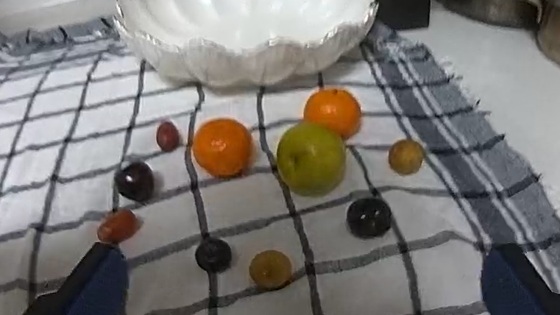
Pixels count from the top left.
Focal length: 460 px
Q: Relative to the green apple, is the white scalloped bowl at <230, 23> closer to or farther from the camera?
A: farther
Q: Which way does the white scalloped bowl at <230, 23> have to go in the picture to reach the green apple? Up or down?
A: down
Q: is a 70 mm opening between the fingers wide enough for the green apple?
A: yes
